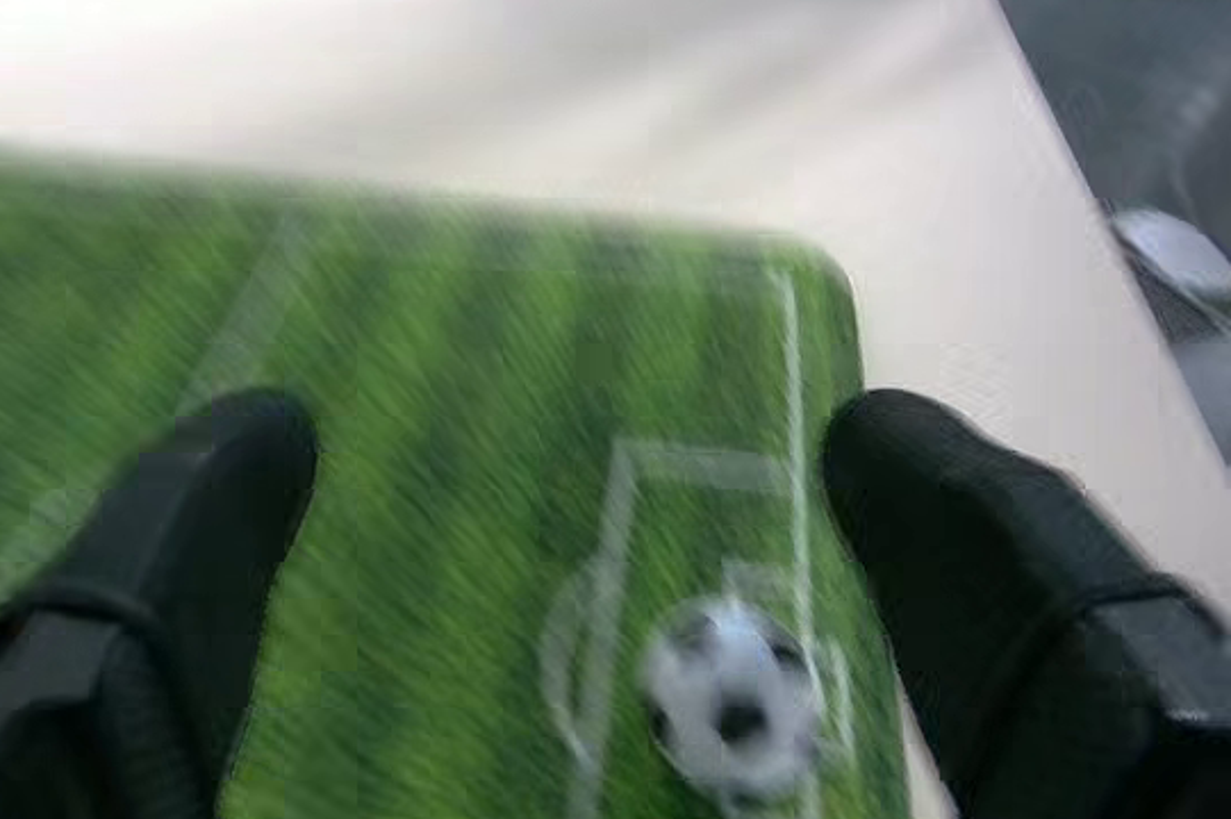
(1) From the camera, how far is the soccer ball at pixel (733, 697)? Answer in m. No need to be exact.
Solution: approximately 0.12 m
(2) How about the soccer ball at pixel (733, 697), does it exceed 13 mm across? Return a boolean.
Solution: true
